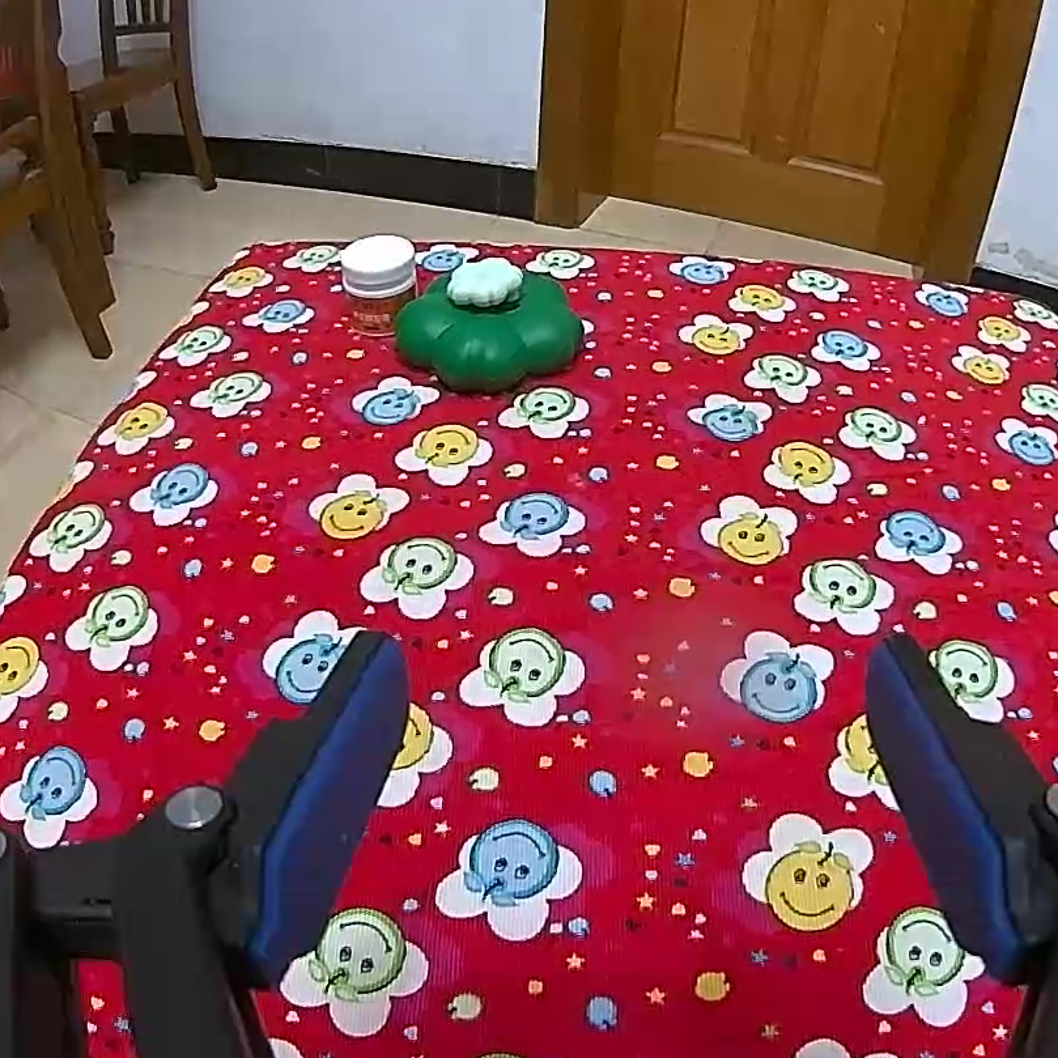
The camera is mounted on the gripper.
> Identify whichever of the red smiley-flower cloth and the small white-lidded jar lies farther from the camera. Tell me briefly.
Looks like the small white-lidded jar.
> If I'm looking through this camera, how far away is the green flower-shaped box in cm? Roughly is fine. Answer in a sentence.
I'd say 39 cm.
> How wide is the green flower-shaped box where the fingers would close on it in cm? Roughly is fine. Tell me briefly.
The green flower-shaped box: about 9 cm.
